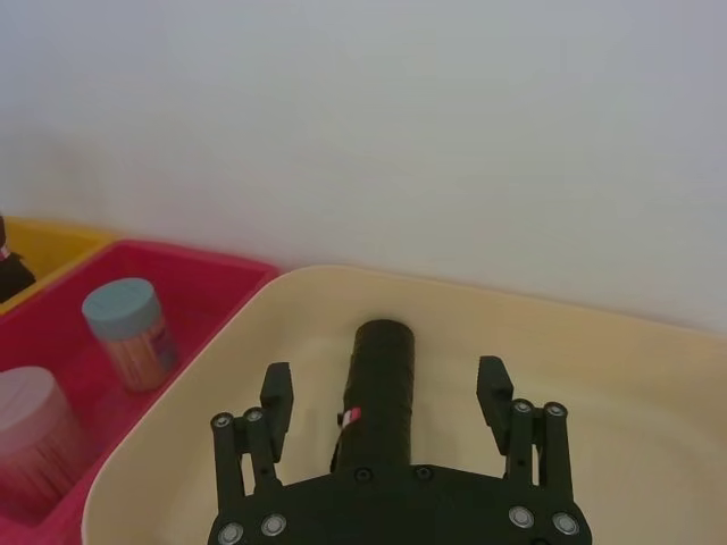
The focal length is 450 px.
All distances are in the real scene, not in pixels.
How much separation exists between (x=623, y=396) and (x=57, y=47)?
54.8 cm

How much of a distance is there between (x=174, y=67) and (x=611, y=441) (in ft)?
1.456

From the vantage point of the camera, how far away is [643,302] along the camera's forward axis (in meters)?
0.327

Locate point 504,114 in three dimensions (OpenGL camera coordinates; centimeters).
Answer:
(8.9, 10.1, -28.4)

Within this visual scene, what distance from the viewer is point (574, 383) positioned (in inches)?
13.68

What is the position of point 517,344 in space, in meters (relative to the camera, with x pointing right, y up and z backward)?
(0.119, -0.056, -0.348)

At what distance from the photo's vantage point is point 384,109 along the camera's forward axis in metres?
0.311

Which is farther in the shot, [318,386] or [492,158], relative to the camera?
[318,386]

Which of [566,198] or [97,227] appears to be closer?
[566,198]

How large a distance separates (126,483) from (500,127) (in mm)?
305

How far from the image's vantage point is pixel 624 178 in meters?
0.281

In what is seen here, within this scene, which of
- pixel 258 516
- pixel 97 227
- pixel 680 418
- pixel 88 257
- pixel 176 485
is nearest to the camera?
pixel 258 516

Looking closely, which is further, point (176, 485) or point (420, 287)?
point (420, 287)

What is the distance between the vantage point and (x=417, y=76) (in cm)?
29.0

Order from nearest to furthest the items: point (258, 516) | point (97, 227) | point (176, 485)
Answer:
point (258, 516), point (176, 485), point (97, 227)

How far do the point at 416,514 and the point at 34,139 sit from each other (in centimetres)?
53.8

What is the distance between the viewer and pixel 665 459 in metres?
0.315

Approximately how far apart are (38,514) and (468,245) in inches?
13.33

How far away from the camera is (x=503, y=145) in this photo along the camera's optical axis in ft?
0.969

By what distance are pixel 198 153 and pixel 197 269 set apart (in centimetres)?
10.7

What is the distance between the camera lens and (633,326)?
308 millimetres

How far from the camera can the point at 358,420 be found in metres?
0.290

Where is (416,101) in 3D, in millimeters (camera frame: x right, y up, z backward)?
(34, 115, -300)
